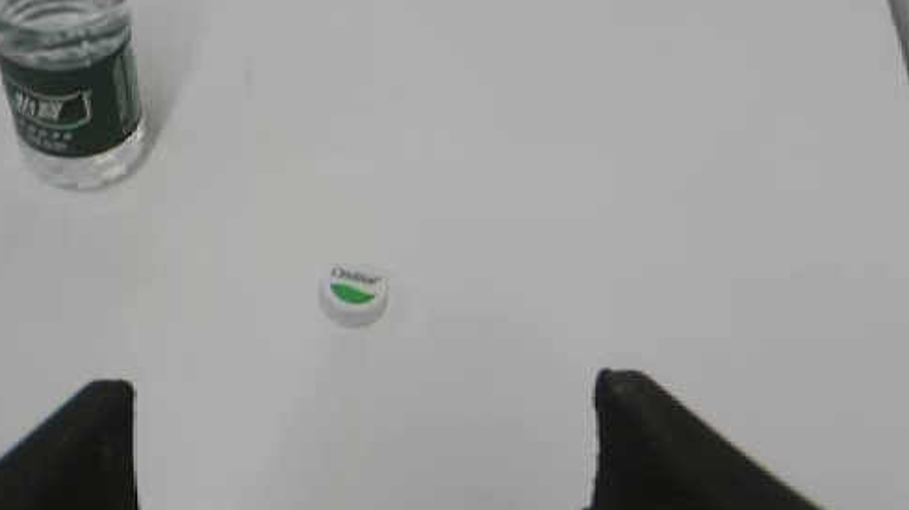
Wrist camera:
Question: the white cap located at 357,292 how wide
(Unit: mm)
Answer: Approximately 32 millimeters.

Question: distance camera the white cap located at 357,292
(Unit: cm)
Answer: Approximately 42.0 centimeters.

